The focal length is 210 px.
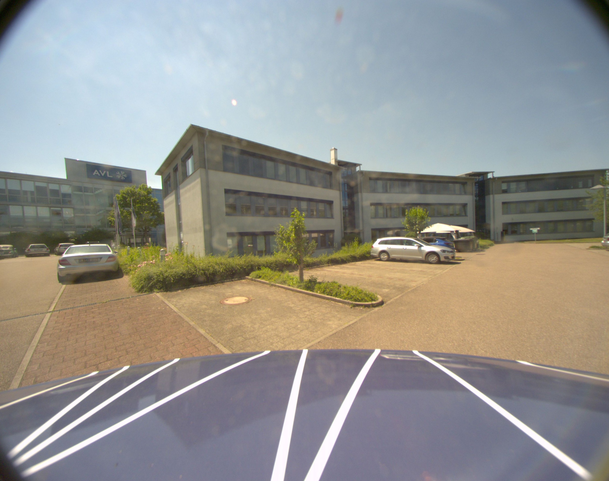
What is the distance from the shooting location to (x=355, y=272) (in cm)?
1000

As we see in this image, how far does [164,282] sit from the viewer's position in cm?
623

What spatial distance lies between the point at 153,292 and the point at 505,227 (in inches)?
1763

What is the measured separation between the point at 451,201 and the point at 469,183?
457 centimetres

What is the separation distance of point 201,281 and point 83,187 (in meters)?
43.6

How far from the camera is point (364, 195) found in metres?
26.4

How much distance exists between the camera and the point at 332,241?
941 inches

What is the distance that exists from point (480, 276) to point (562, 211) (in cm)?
3989

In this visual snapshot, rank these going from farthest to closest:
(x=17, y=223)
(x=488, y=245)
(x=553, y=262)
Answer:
(x=17, y=223) > (x=488, y=245) > (x=553, y=262)

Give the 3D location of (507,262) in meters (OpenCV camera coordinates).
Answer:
(11.00, 1.08, 11.66)

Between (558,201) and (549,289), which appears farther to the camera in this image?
(558,201)

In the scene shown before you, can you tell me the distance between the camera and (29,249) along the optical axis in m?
23.9

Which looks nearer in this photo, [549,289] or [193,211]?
[549,289]

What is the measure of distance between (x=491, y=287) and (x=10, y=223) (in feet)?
169

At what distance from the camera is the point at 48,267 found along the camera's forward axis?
576 inches

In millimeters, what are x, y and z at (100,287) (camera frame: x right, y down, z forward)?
(-7407, 1625, 7736)

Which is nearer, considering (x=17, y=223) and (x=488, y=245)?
(x=488, y=245)

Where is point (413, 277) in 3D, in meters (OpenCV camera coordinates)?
(4.36, 1.40, 8.68)

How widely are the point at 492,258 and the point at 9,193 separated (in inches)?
2173

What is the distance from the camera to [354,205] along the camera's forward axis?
88.7 feet

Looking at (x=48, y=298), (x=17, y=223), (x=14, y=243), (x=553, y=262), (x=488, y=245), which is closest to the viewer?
(x=48, y=298)

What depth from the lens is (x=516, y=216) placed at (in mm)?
32602

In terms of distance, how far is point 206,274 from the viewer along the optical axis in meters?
7.26
